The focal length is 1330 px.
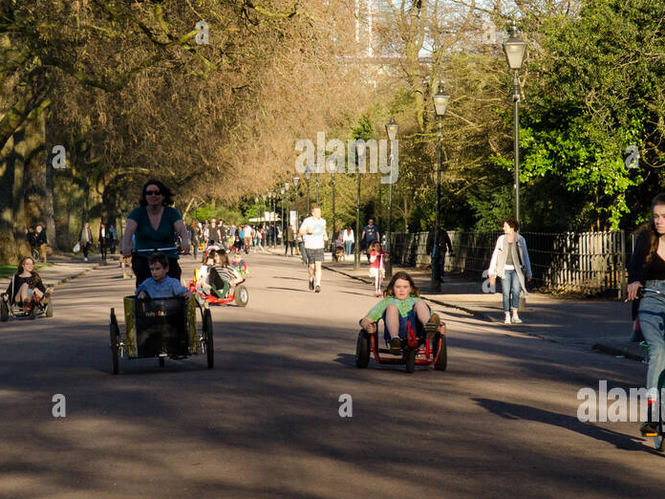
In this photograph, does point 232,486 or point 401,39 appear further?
point 401,39

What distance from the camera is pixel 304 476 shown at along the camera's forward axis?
25.7 feet

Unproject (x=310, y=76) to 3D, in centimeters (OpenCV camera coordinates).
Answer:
(-60, -460, 3524)

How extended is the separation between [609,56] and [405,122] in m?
27.7

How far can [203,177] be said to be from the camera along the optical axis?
69.2 metres

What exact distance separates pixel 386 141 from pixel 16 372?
4311cm

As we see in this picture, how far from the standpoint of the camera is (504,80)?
136 feet

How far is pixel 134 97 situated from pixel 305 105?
5.17 metres

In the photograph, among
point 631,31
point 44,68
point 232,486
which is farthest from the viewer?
point 44,68

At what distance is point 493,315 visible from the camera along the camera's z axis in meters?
25.8

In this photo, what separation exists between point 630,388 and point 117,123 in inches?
1575

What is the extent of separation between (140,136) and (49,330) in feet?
100

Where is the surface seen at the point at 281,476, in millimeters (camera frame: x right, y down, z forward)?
(-299, 1330, 7837)

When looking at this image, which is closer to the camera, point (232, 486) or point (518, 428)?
point (232, 486)

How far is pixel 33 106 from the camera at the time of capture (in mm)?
45468

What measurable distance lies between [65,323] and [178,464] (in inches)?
544

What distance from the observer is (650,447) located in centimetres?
952

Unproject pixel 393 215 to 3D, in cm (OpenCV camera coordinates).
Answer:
(310, -174, 6776)

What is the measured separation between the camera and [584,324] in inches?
904

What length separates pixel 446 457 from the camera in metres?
8.69

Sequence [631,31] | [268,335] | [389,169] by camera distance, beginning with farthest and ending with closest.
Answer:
1. [389,169]
2. [631,31]
3. [268,335]

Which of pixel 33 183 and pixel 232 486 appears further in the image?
pixel 33 183

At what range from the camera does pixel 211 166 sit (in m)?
57.3
